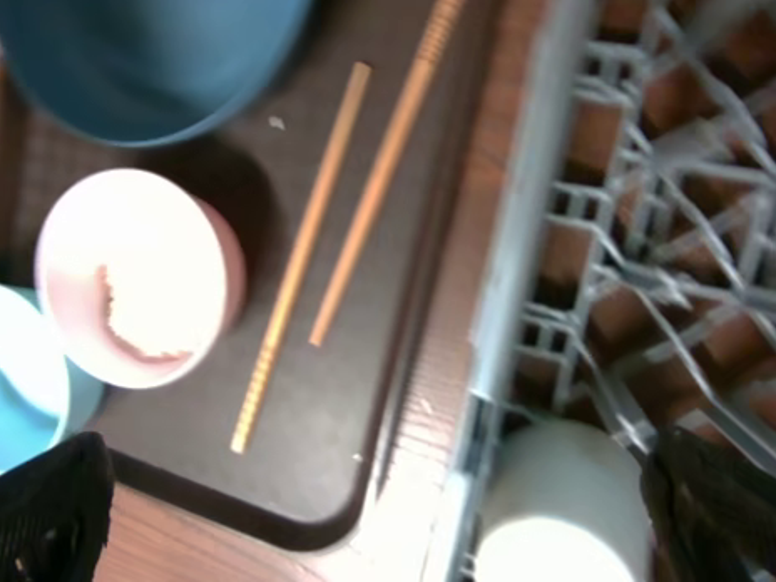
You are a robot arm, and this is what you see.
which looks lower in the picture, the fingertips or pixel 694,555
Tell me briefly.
Pixel 694,555 is lower in the picture.
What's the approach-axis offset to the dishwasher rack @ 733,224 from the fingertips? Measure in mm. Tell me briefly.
167 mm forward.
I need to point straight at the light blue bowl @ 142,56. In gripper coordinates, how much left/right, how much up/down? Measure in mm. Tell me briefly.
Move 141 mm left and 58 mm up.
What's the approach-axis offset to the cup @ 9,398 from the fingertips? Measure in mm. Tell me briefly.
229 mm forward.
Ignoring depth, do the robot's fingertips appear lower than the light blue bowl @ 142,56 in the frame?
Yes.
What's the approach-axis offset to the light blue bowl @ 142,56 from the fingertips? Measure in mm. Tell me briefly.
285 mm forward.
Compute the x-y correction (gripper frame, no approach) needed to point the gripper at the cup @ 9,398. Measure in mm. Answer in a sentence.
It's 250 mm left and 158 mm down in the gripper's frame.
